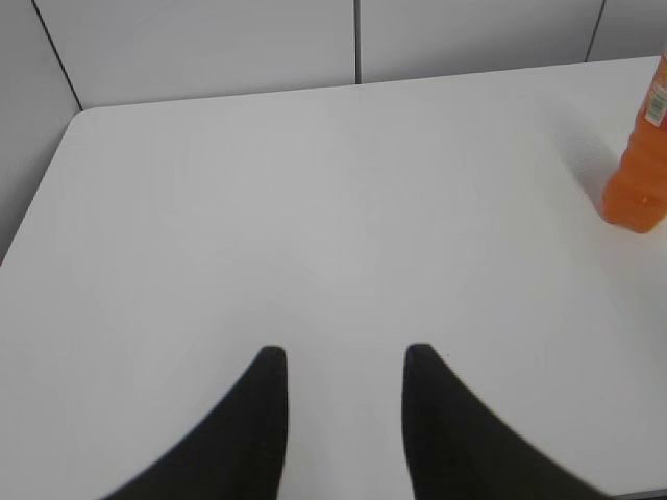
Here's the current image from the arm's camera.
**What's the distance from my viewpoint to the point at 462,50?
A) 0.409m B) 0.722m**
B

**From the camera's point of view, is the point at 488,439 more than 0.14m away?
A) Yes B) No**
B

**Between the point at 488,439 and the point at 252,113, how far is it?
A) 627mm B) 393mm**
A

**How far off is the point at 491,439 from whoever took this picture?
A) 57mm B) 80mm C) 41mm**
B

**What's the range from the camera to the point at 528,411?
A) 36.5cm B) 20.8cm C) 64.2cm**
A

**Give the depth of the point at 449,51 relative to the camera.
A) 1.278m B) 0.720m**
B

